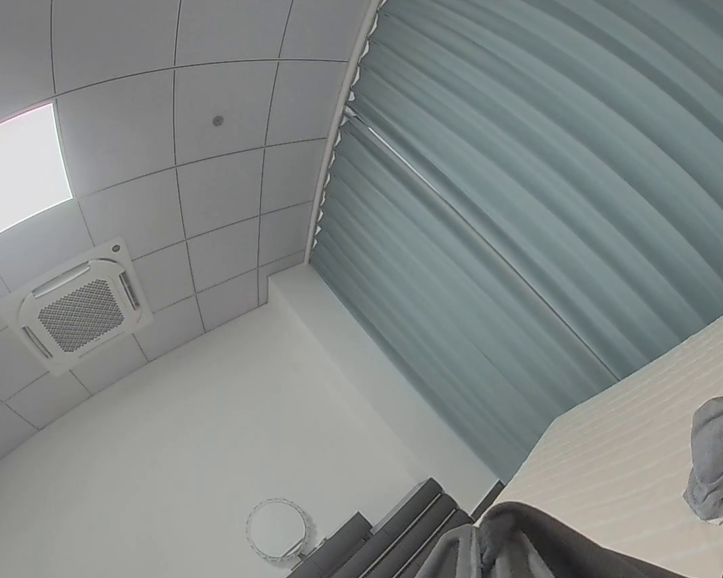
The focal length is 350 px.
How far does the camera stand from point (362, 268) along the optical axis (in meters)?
3.06

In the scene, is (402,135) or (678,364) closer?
(678,364)

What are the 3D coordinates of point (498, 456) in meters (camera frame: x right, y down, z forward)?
(1.082, 1.384, 2.516)

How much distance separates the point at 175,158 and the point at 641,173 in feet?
8.15

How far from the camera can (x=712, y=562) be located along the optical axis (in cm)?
22.1

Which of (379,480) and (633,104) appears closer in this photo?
(633,104)

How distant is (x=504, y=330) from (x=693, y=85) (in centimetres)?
166.5

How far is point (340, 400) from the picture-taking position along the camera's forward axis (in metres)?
3.25

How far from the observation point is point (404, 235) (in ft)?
8.22

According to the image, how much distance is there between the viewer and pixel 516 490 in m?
1.15

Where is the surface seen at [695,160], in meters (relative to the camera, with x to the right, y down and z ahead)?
(1.268, -0.601, 0.967)

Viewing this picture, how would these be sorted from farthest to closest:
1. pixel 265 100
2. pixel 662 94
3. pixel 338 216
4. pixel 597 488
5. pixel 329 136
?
1. pixel 338 216
2. pixel 329 136
3. pixel 265 100
4. pixel 662 94
5. pixel 597 488

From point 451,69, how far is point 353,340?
231.5 centimetres

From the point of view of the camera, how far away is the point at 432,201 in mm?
2193

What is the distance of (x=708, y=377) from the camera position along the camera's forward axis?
614 mm

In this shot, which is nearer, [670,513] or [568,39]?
[670,513]

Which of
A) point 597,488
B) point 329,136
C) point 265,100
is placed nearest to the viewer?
point 597,488

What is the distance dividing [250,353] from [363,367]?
1148 mm

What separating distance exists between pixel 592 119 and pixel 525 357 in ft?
4.67

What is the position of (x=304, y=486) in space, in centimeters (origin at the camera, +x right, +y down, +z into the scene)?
(-55.9, 160.9, 271.8)

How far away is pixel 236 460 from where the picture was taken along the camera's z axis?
9.136 ft

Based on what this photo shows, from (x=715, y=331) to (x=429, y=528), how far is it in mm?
2466

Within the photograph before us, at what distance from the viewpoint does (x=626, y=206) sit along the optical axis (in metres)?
1.26
